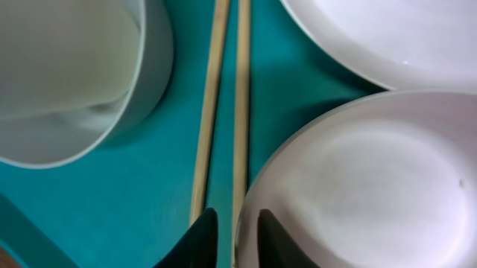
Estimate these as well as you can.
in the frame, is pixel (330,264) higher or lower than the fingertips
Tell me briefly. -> Pixel (330,264) is lower in the frame.
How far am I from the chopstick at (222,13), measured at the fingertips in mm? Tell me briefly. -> roughly 101 mm
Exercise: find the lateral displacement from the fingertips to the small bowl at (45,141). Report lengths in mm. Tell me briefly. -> Roughly 96 mm left.
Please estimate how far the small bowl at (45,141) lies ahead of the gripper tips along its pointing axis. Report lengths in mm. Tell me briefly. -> Estimated 35 mm.
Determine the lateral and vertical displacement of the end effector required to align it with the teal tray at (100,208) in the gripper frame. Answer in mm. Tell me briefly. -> Move the gripper 91 mm left and 42 mm down.
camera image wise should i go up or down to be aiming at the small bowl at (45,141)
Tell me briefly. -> Nudge it up.
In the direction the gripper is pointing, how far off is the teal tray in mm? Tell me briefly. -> Around 52 mm to go.
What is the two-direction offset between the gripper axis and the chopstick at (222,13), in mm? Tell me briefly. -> Shift 7 mm left and 76 mm up.
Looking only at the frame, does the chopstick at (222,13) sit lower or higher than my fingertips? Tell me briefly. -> The chopstick at (222,13) is higher in the frame.
